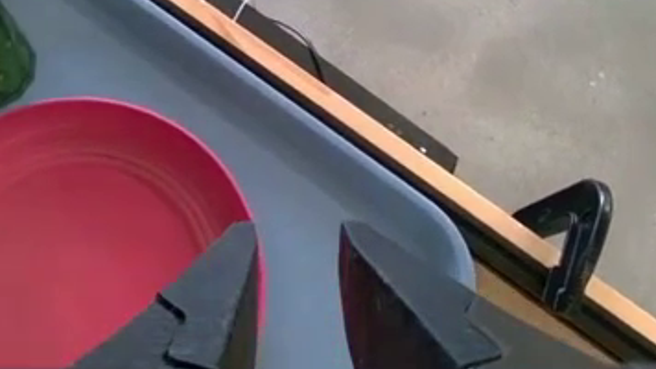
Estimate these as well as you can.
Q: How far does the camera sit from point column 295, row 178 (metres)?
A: Roughly 0.437 m.
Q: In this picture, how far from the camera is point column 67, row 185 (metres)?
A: It's roughly 0.400 m from the lens.
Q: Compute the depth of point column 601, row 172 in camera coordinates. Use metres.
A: Approximately 1.445 m.
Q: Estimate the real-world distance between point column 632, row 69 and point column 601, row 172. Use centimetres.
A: About 29.2 cm, straight-line.
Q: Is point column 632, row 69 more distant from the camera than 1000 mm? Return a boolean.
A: true
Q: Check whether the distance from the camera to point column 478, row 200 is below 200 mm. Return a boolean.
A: false
